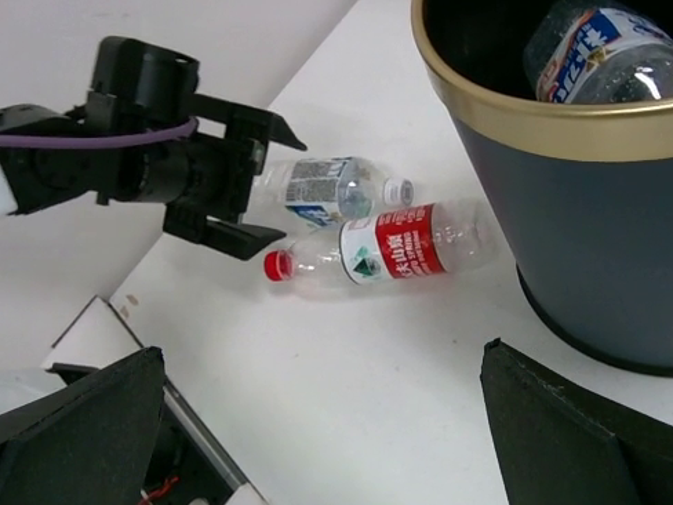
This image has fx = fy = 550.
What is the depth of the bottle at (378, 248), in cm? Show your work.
Physical span: about 5.8 cm
Edges: (374, 217), (384, 281)
Span in the image = sqrt((384 - 374)^2 + (281 - 217)^2) = 65 px
Distance = focal length * physical span / span in the image = 550 * 5.8 / 65 = 49.1 cm
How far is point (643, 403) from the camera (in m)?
0.378
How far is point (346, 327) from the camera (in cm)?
53.0
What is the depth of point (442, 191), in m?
0.552
